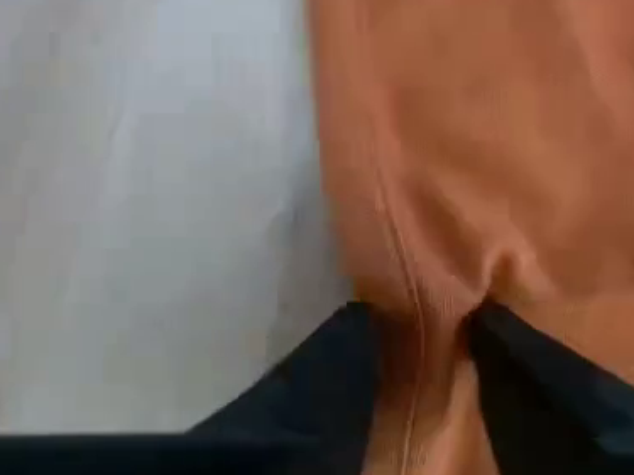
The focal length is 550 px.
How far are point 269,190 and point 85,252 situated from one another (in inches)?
1.29

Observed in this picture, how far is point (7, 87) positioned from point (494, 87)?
0.094 meters

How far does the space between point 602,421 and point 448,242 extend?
5.0 cm

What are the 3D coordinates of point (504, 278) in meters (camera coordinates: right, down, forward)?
(0.037, 0.008, 0.104)

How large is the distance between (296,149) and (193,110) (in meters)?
0.020

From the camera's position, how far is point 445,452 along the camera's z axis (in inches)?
3.82

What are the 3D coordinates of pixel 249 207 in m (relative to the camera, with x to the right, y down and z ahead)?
(-0.012, -0.005, 0.099)

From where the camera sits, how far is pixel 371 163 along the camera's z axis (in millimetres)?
108

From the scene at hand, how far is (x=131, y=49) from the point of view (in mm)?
102

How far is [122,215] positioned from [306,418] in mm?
53

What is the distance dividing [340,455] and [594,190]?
0.078m

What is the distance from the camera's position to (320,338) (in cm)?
8.6

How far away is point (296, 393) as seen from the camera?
68mm

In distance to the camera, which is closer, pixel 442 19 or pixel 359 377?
pixel 359 377

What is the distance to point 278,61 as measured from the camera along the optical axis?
0.107 metres

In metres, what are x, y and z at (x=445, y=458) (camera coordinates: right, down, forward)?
(0.023, 0.040, 0.097)

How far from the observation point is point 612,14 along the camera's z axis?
0.372ft

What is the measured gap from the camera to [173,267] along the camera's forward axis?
3.72 inches

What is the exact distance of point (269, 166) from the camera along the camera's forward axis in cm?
10.3

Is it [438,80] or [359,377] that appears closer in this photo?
[359,377]

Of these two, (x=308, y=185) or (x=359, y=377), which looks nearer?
(x=359, y=377)
